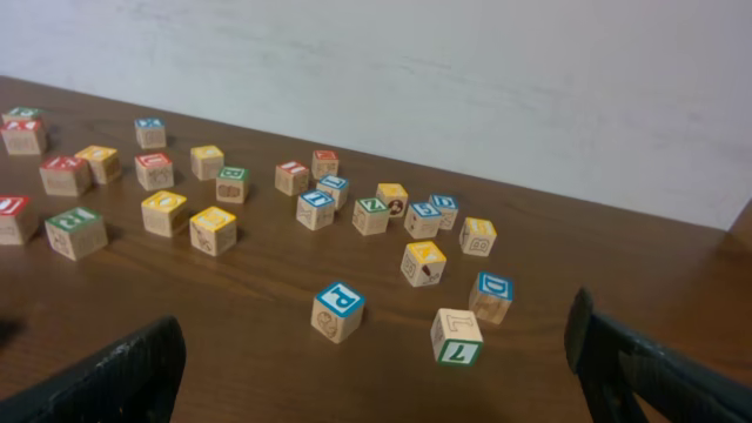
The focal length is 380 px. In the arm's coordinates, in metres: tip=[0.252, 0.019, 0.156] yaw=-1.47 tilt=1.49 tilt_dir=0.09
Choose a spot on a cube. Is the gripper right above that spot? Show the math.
Cube: at (337, 301)
Spot straight below the gripper: below the picture
Offset right in the picture ≈ -0.007 m
Offset up in the picture ≈ 0.156 m
Picture right, in the arm's axes = (cos(yaw), sin(yaw)) = (cos(-1.47), sin(-1.47)) = (0.101, -0.995)
Picture up, in the arm's axes = (-sin(yaw), cos(yaw)) = (0.995, 0.101)
Move = offset right × picture right + offset up × picture up = -0.007 × (0.101, -0.995) + 0.156 × (0.995, 0.101) = (0.155, 0.023) m
Target = tip + move = (0.252, 0.019) + (0.155, 0.023) = (0.407, 0.042) m
Distance to move = √(0.155² + 0.023²) = 0.157 m
Lined up (within 0.02 m)? 0.157 ≥ 0.02, so no
